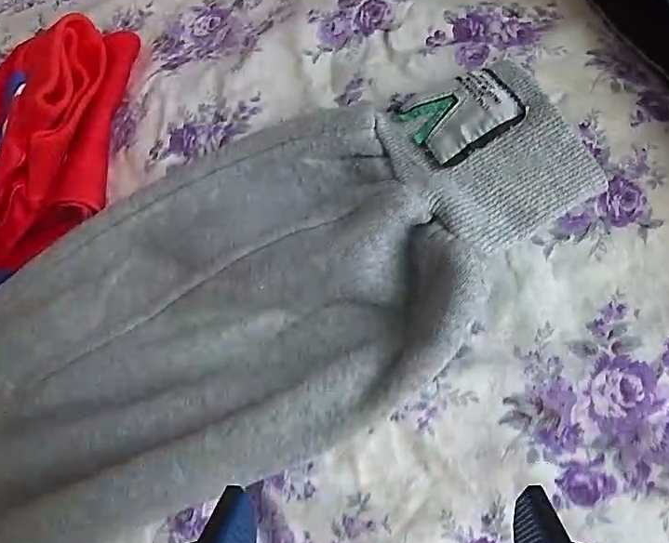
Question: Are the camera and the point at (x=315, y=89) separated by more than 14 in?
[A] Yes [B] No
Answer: B

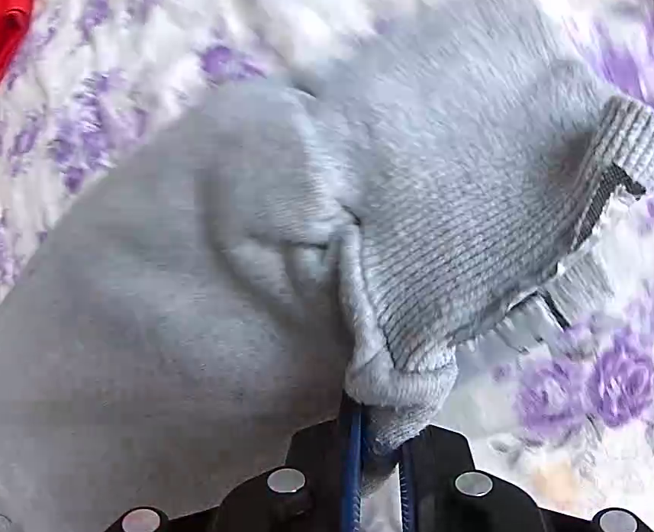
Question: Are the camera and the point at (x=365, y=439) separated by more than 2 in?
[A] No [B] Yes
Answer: B

